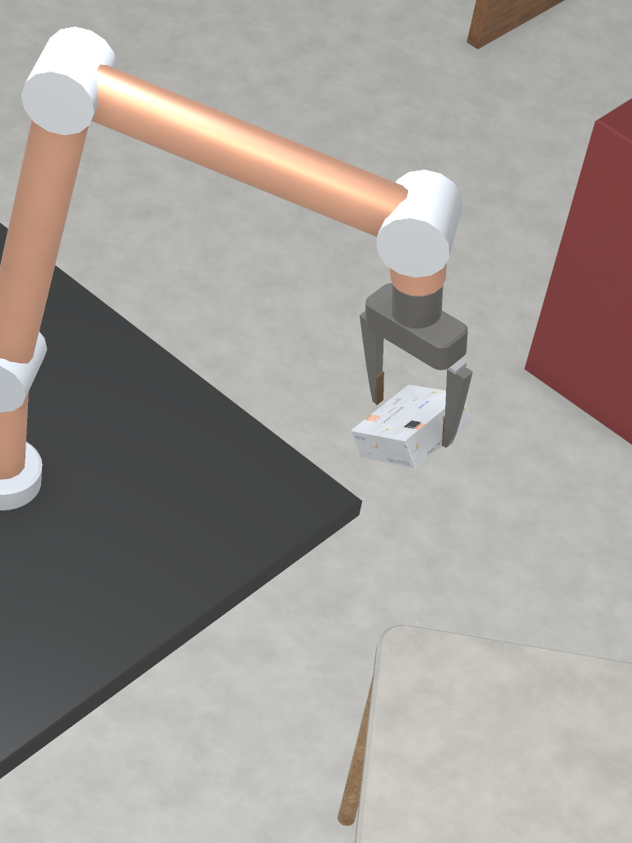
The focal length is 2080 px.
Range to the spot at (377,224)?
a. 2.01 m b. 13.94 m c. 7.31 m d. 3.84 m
a
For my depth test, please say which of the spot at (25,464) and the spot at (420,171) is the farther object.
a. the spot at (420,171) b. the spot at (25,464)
b
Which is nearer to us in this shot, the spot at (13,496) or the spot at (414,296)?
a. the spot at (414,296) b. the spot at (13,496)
a
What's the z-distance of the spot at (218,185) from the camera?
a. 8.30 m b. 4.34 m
b
